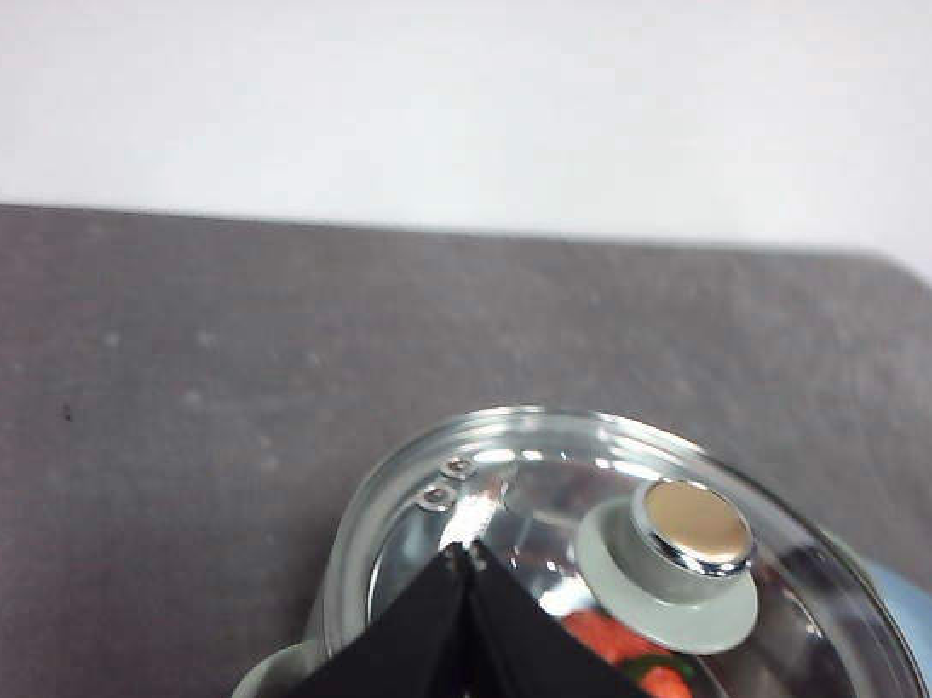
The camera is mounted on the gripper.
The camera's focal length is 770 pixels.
**Planning a pinch grasp on the knob located at (680, 550): how wide is it (cm)? Leave out the unit.**
5.8

